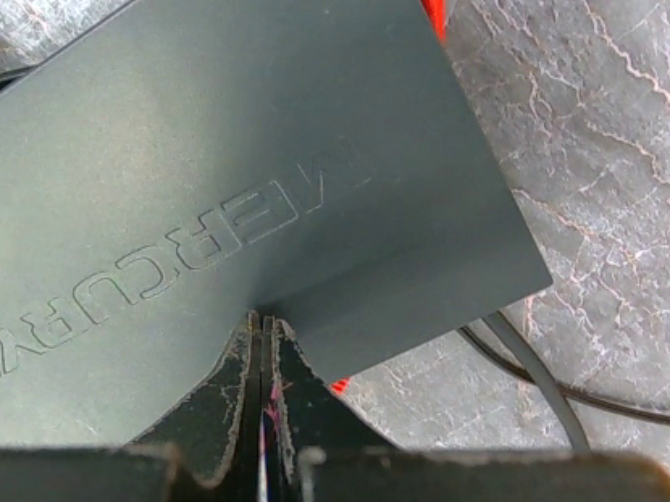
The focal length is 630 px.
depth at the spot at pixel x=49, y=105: 125 mm
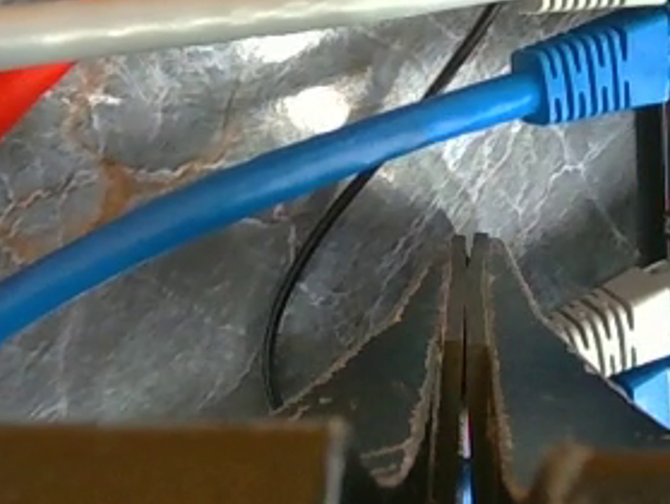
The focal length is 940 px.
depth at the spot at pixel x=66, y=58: 94 mm
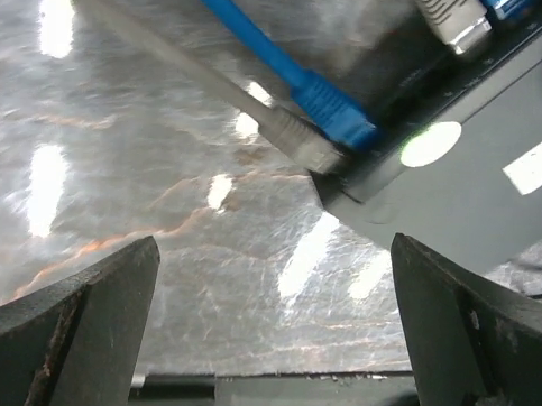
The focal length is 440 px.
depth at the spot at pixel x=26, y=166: 162 mm
